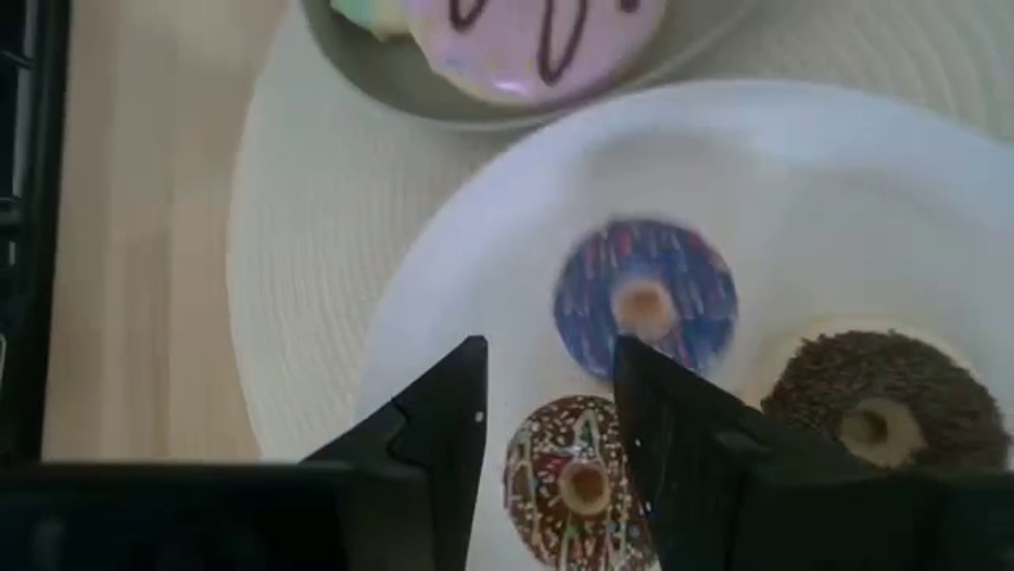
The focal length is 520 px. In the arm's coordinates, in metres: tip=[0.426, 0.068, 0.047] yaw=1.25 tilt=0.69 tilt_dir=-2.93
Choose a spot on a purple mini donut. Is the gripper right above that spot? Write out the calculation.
Purple mini donut: pixel (645, 298)
Where the gripper would land: (593, 375)
Gap right in the picture ≈ 0.015 m
Gap up in the picture ≈ 0.020 m
Picture right, in the arm's axes = (cos(yaw), sin(yaw)) = (cos(1.25), sin(1.25)) = (0.315, 0.949)
Picture up, in the arm's axes = (-sin(yaw), cos(yaw)) = (-0.949, 0.315)
Move = gap right · picture right + gap up · picture up = 0.015 · (0.315, 0.949) + 0.020 · (-0.949, 0.315) = (-0.014, 0.021) m
Target = tip + move = (0.426, 0.068) + (-0.014, 0.021) = (0.412, 0.089) m
Distance to move = √((-0.014)² + 0.021²) = 0.025 m
Lined up (within 0.02 m)? 0.025 ≥ 0.02, so no
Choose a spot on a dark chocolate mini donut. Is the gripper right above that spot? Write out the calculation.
Dark chocolate mini donut: pixel (864, 416)
Where the gripper would land: (593, 375)
Gap right in the picture ≈ 0.061 m
Gap up in the picture ≈ -0.010 m
Picture right, in the arm's axes = (cos(yaw), sin(yaw)) = (cos(1.25), sin(1.25)) = (0.315, 0.949)
Picture up, in the arm's axes = (-sin(yaw), cos(yaw)) = (-0.949, 0.315)
Move = gap right · picture right + gap up · picture up = 0.061 · (0.315, 0.949) + (-0.010) · (-0.949, 0.315) = (0.029, 0.055) m
Target = tip + move = (0.426, 0.068) + (0.029, 0.055) = (0.455, 0.123) m
Distance to move = √(0.029² + 0.055²) = 0.062 m
Lined up (within 0.02 m)? 0.062 ≥ 0.02, so no
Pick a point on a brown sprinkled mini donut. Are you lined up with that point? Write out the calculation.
Brown sprinkled mini donut: pixel (577, 486)
Where the gripper would land: (593, 375)
Gap right in the picture ≈ -0.005 m
Gap up in the picture ≈ -0.028 m
Picture right, in the arm's axes = (cos(yaw), sin(yaw)) = (cos(1.25), sin(1.25)) = (0.315, 0.949)
Picture up, in the arm's axes = (-sin(yaw), cos(yaw)) = (-0.949, 0.315)
Move = gap right · picture right + gap up · picture up = -0.005 · (0.315, 0.949) + (-0.028) · (-0.949, 0.315) = (0.025, -0.014) m
Target = tip + move = (0.426, 0.068) + (0.025, -0.014) = (0.451, 0.054) m
Distance to move = √(0.025² + (-0.014)²) = 0.029 m
Lined up (within 0.02 m)? 0.029 ≥ 0.02, so no
